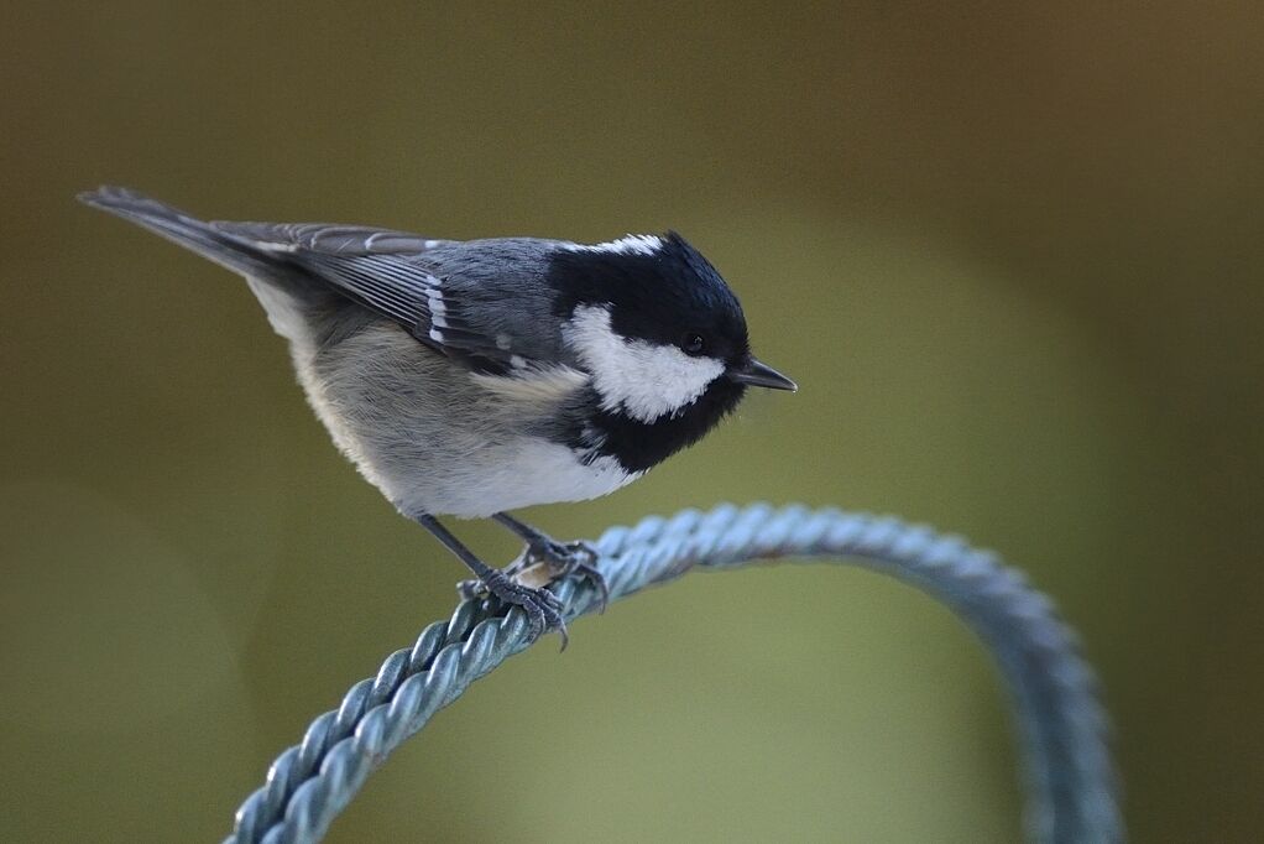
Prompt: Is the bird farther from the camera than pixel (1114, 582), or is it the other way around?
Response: pixel (1114, 582)

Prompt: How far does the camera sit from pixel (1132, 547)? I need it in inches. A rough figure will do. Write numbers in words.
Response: fourteen inches

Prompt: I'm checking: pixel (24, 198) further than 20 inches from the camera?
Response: no

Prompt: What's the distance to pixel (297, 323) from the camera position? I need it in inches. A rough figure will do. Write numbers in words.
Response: eleven inches

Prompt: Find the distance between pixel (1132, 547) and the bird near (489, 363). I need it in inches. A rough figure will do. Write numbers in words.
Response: six inches

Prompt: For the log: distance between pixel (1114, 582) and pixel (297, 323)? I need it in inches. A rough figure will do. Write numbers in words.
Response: seven inches

